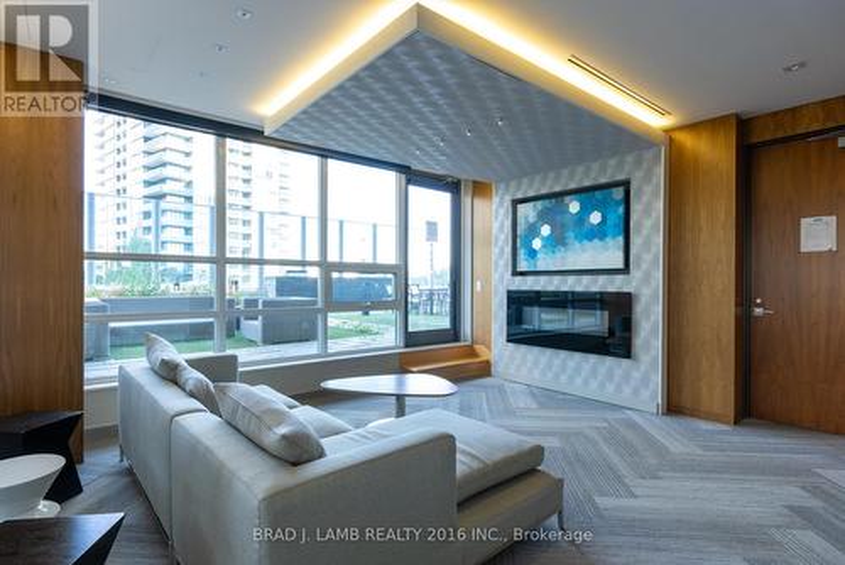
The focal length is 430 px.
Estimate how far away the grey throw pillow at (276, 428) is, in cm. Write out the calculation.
Endpoints: (217, 383), (315, 460)
Physical span ≈ 43.1 cm
Span in pixels = √((315 − 217)² + (460 − 383)²) = 125 px
Depth = focal length × physical span / span in pixels = 430 × 43.1 / 125 = 148.3 cm
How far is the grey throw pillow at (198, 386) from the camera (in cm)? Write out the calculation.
Endpoints: (176, 375), (219, 408)
Physical span ≈ 28.8 cm
Span in pixels = √((219 − 176)² + (408 − 375)²) = 54 px
Depth = focal length × physical span / span in pixels = 430 × 28.8 / 54 = 229.3 cm
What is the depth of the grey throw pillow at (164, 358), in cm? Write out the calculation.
Endpoints: (145, 338), (184, 364)
Physical span ≈ 27.6 cm
Span in pixels = √((184 − 145)² + (364 − 338)²) = 47 px
Depth = focal length × physical span / span in pixels = 430 × 27.6 / 47 = 252.5 cm
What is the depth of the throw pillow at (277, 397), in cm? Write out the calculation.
Endpoints: (252, 385), (302, 404)
Physical span ≈ 36.9 cm
Span in pixels = √((302 − 252)² + (404 − 385)²) = 53 px
Depth = focal length × physical span / span in pixels = 430 × 36.9 / 53 = 299.4 cm
